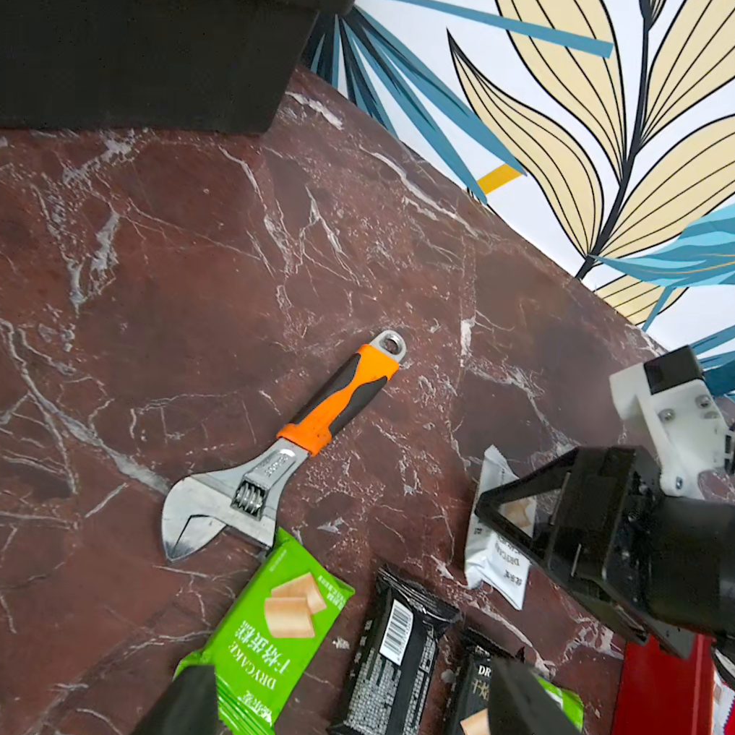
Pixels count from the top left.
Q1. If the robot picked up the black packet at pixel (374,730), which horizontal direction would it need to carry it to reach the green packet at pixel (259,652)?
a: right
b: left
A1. b

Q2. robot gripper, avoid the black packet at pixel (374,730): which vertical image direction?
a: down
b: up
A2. b

